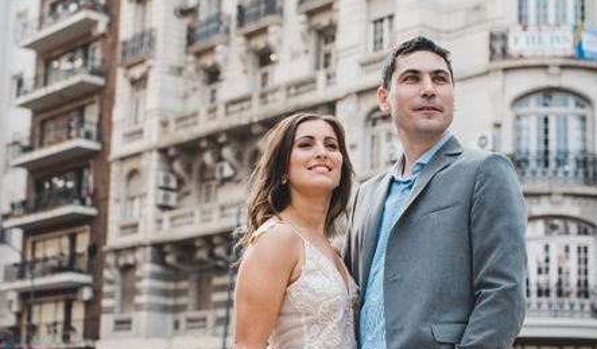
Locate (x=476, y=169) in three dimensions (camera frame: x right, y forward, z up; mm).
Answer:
(569, 3691, 17)

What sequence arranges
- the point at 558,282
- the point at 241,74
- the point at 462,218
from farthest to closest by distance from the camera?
the point at 241,74, the point at 558,282, the point at 462,218

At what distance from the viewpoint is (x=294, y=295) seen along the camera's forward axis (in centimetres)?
370

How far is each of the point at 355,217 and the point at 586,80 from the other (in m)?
25.1

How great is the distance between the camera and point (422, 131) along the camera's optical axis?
3.87m

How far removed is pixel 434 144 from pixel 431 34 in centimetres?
2659

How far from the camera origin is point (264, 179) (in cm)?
397

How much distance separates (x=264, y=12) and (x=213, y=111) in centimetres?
347

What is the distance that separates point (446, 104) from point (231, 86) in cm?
3276

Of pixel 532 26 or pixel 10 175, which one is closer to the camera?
pixel 532 26

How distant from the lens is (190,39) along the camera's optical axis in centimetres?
3857

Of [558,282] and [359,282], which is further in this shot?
[558,282]

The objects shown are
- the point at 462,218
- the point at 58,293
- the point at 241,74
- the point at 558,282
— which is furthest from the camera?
the point at 58,293

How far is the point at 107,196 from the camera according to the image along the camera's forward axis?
41114mm

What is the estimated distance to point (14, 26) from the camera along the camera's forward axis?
49.6 meters

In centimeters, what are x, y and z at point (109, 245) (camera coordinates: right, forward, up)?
(-637, 3924, -241)

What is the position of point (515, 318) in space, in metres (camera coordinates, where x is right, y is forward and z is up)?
(0.65, 3.48, -0.43)

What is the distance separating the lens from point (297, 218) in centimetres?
394

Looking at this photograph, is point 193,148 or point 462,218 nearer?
point 462,218

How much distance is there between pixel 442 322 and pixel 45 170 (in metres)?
43.3

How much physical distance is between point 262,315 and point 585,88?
25645 mm

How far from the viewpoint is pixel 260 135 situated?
3415 cm

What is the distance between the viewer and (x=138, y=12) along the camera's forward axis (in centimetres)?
4070
